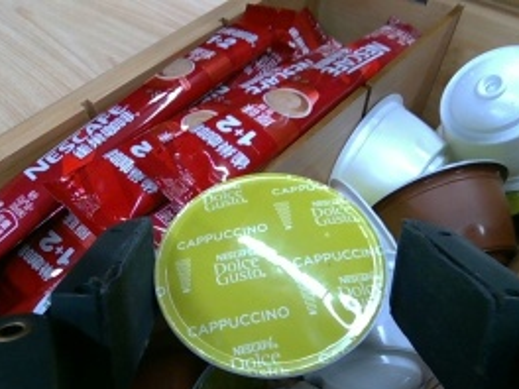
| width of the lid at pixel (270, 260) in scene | 4.5 centimeters |
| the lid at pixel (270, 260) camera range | 8.4 centimeters |
